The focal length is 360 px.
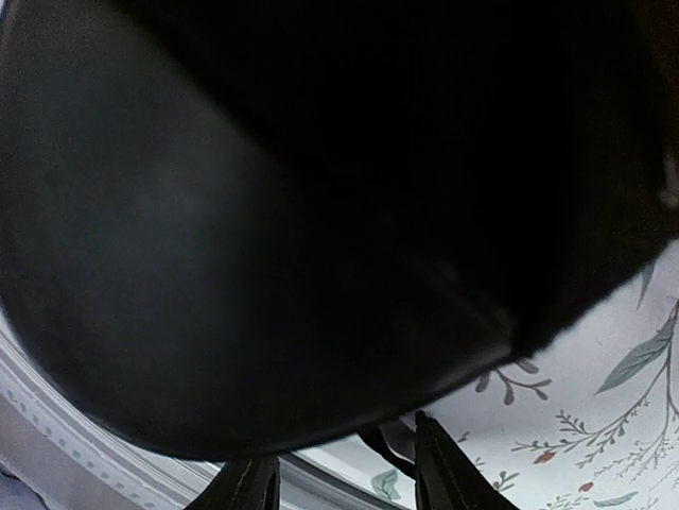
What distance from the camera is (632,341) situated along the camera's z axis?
0.071 metres

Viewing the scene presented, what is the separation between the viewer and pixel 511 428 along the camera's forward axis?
3.51 inches

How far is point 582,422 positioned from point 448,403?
4.8 cm

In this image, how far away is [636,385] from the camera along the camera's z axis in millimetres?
77

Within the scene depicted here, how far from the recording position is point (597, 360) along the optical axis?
75mm

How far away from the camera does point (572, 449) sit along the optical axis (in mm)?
92

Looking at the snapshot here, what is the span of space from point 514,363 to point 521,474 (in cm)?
5.9

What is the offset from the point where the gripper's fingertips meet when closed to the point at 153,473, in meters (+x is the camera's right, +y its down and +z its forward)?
(-0.094, 0.057, 0.046)

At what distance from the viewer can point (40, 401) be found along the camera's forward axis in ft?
0.441

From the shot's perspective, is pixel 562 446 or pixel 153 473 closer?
pixel 562 446

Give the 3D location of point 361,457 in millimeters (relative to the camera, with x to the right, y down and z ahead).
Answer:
(6, 65, 103)

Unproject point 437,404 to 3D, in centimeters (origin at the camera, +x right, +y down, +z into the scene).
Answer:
(2.5, 4.0, 8.7)

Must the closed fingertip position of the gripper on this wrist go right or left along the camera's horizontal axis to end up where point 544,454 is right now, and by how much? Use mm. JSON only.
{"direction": "right", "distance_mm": 66}

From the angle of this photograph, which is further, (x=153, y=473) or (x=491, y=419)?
(x=153, y=473)

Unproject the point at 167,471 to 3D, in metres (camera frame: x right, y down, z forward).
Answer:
(-0.082, 0.103, 0.136)

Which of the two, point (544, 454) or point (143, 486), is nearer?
point (544, 454)

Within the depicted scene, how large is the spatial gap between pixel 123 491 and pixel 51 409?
0.079 meters

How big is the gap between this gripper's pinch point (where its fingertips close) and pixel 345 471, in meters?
0.027

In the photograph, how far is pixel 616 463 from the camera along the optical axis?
95mm

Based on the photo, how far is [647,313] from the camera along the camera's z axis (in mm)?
67

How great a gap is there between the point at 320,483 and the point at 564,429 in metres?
0.104

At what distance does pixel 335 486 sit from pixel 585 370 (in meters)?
0.117

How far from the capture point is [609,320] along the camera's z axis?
2.73 inches

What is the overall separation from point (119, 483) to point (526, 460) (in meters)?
0.223
